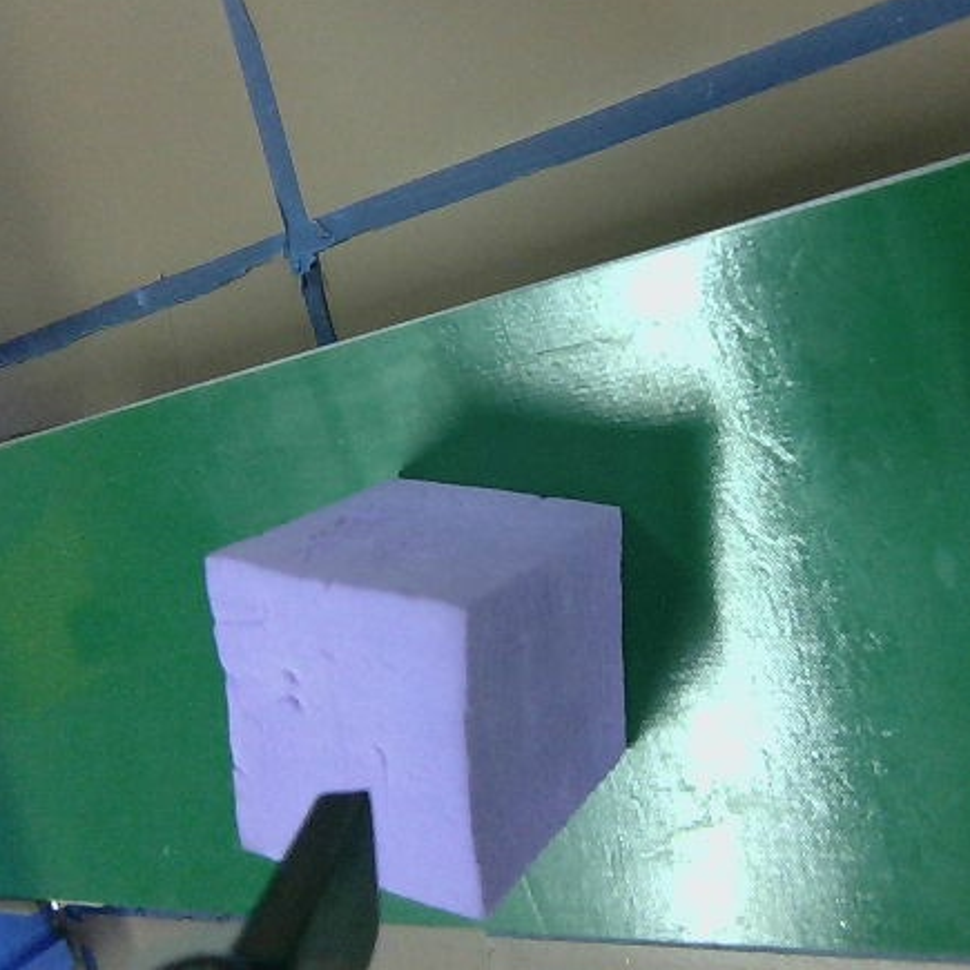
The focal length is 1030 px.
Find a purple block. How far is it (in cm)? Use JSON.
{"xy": [424, 683], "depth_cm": 17.7}
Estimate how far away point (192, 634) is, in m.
0.278
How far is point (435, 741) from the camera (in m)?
0.178
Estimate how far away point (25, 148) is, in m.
0.371
